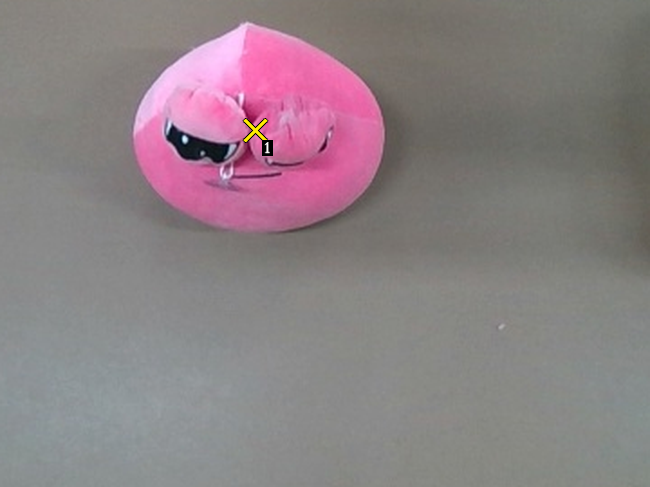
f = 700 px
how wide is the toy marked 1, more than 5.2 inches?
yes
